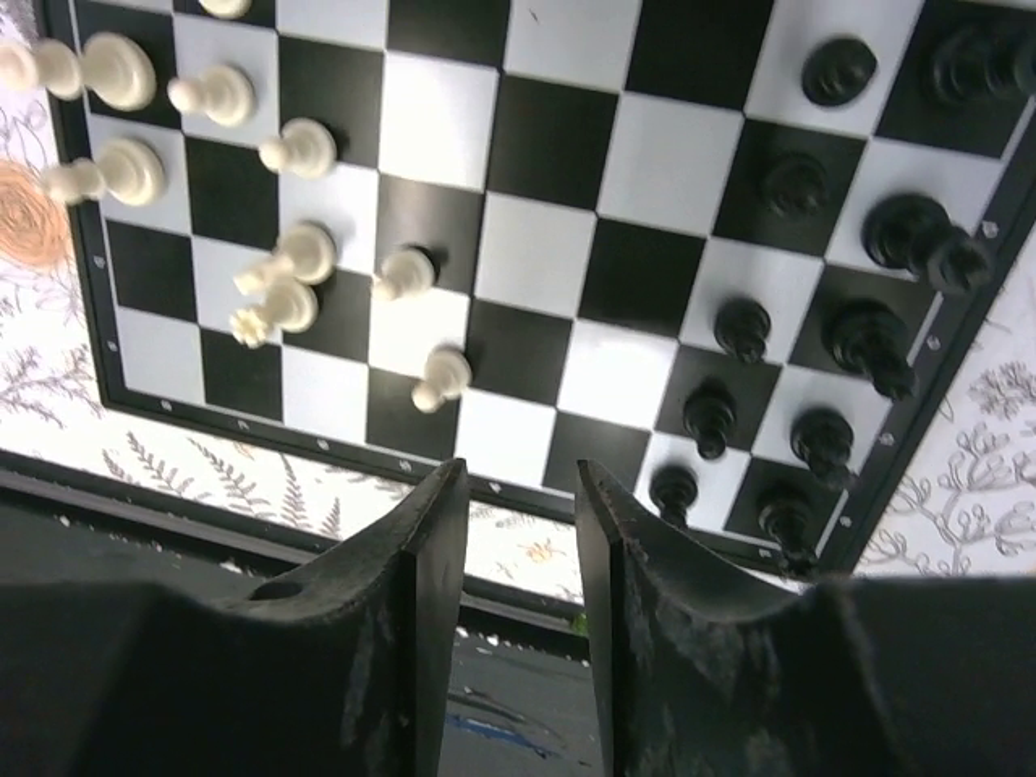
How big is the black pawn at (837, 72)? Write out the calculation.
Physical size ~ 1.5 cm
Edges: (815, 50), (860, 95)
Size in the image = sqrt((860 - 815)**2 + (95 - 50)**2) = 64 px
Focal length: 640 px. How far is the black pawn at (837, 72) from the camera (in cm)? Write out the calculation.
Distance = focal length * physical size / size in the image = 640 * 1.5 / 64 = 15.0 cm
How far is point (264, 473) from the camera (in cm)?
26.5
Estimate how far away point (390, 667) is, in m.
0.07
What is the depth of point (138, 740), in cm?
3.3
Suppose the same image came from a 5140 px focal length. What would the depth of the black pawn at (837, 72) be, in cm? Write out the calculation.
Distance = focal length * physical size / size in the image = 5140 * 1.5 / 64 = 120.5 cm
